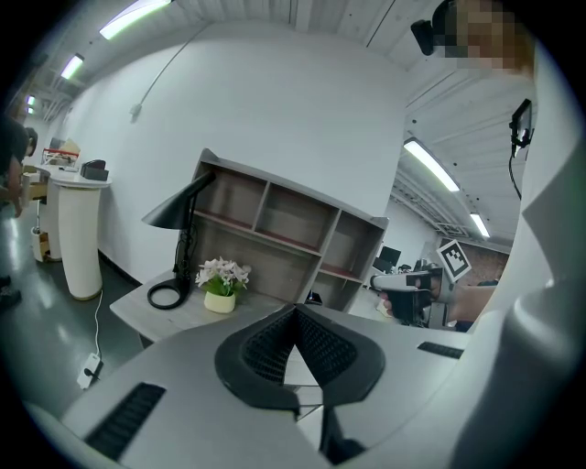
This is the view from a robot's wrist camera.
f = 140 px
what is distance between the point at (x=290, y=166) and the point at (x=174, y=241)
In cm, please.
72.7cm
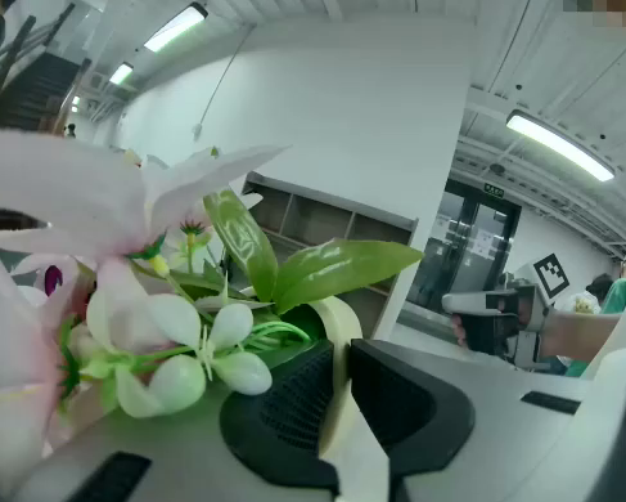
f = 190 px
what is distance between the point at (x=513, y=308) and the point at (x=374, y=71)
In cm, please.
135.5cm
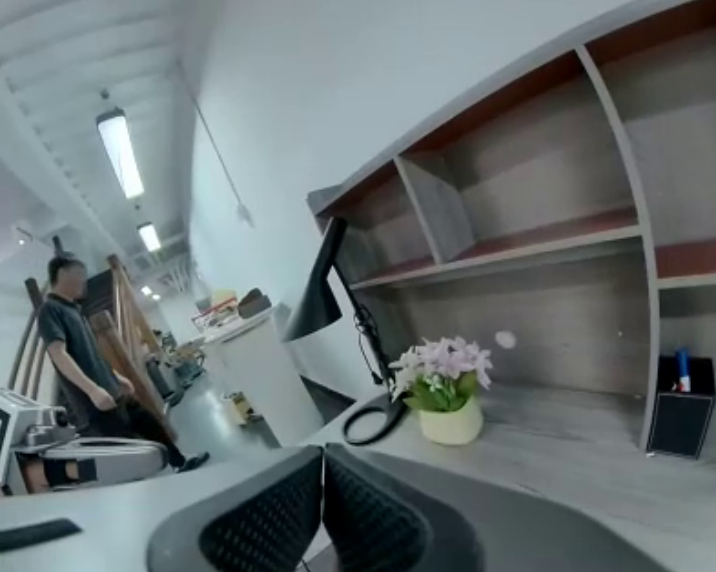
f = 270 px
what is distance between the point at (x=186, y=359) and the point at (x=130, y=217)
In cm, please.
217.3cm
